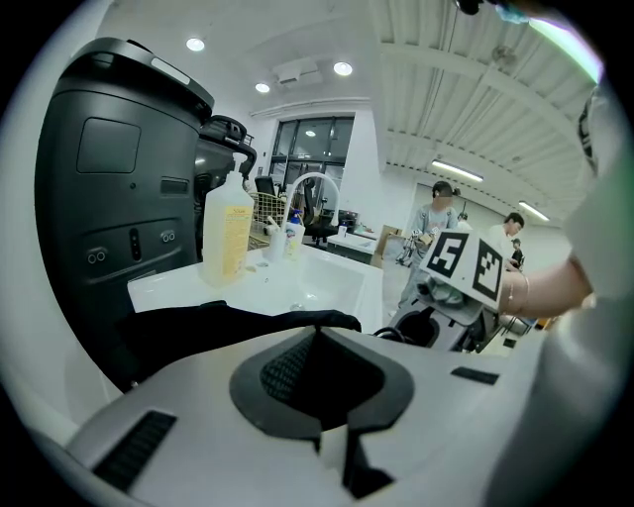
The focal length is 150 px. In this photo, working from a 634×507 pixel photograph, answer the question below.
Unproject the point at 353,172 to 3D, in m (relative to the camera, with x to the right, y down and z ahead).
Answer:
(1.142, -2.569, 4.346)

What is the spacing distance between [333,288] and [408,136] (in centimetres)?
354.8

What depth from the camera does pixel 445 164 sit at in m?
2.332

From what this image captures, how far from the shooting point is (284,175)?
5578 millimetres

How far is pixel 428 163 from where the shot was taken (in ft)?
10.343

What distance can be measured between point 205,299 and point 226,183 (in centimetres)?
25.9

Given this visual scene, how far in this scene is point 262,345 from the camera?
75 millimetres

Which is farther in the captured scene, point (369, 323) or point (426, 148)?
point (426, 148)

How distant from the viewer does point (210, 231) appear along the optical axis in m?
0.283

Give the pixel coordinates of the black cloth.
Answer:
[219, 333]

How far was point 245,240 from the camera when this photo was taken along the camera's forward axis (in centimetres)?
34.8

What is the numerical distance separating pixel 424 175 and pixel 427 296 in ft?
17.740

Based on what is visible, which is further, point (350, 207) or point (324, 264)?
point (350, 207)

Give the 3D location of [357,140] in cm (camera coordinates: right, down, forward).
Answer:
(128.8, -366.7, 406.8)

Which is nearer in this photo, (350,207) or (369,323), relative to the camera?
(369,323)

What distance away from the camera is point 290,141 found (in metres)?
5.248

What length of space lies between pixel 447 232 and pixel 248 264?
19.77 inches

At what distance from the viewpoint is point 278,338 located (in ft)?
0.281
